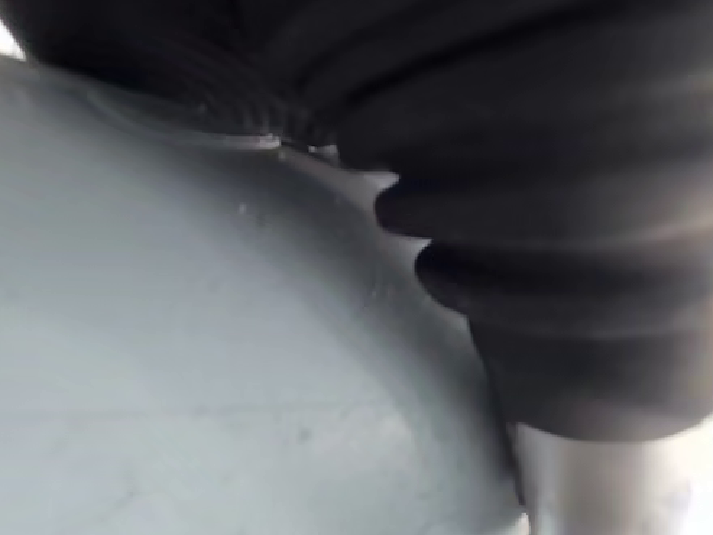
What is the distance between the camera and point 577,463 in meters? Number only.
0.08
If I'm looking through this camera, how far away is point 123,83 in meters? Number only.
0.08
what depth is point 571,396 at
[meters] Number only.
0.07
Estimate depth: point 538,334. [meters] Number only.
0.07
Please report the distance between the lens and point 391,208. [meters] Number only.
0.07
